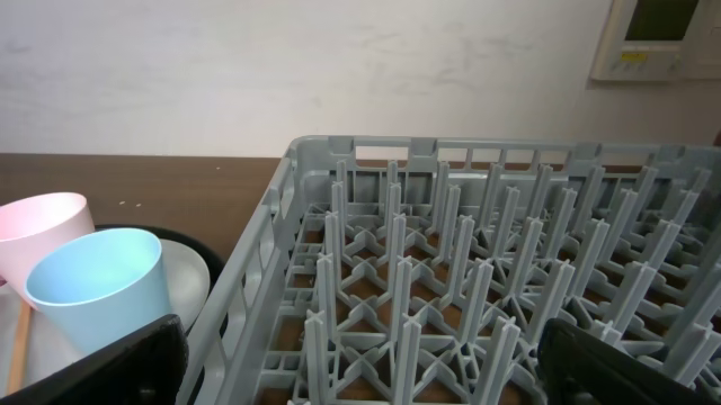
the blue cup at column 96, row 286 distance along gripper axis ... 0.147 metres
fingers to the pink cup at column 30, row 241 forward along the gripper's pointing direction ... 0.158 metres
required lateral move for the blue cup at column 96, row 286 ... Left
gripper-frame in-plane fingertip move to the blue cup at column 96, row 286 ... 0.197 metres to the left / 0.100 metres down
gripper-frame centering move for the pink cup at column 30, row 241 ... 0.243 metres to the left / 0.067 metres down
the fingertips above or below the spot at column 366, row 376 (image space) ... Above
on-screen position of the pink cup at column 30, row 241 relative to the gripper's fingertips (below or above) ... Above
